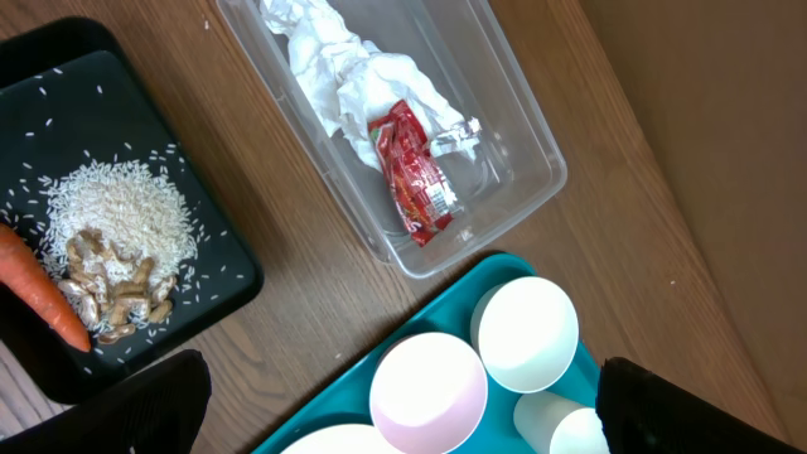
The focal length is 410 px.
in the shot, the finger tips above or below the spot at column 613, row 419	above
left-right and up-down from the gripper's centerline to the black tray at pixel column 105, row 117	264 mm left / 2 mm up
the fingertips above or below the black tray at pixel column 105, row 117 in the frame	below
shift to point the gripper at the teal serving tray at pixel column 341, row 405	64 mm left / 271 mm down
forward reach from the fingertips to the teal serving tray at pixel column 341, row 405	222 mm
